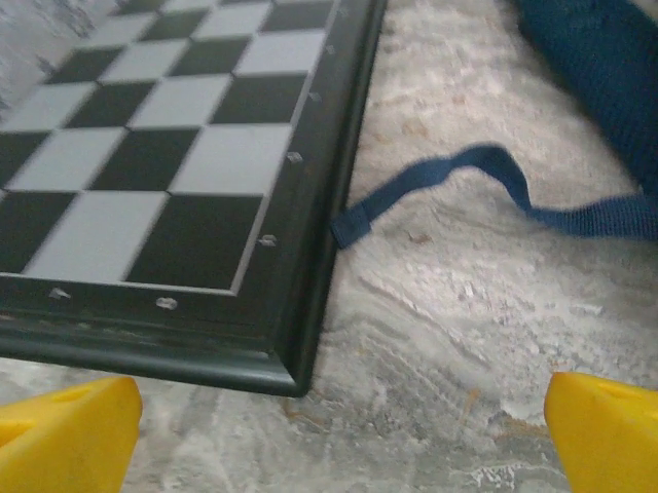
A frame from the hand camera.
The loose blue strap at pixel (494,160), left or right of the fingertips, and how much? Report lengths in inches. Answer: right 2.5 in
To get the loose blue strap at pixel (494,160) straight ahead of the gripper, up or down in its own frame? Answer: up
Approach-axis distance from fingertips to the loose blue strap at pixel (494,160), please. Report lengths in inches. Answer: 3.8 in
